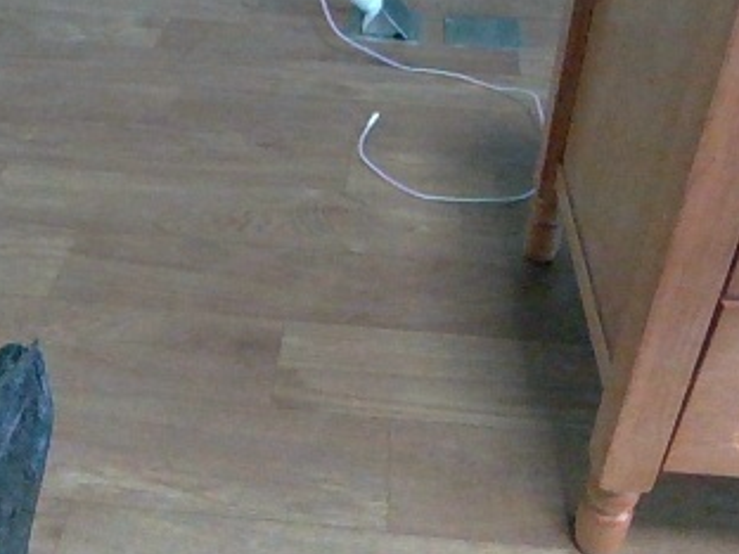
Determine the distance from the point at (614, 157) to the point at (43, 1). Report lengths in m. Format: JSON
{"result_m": 1.112}
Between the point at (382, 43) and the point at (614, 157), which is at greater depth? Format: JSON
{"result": "point at (382, 43)"}
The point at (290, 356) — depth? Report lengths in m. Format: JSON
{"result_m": 0.887}
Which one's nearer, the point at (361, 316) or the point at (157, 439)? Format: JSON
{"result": "point at (157, 439)"}
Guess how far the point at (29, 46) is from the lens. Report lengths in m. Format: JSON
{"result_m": 1.350}
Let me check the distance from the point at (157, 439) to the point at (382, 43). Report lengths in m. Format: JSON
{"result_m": 0.805}
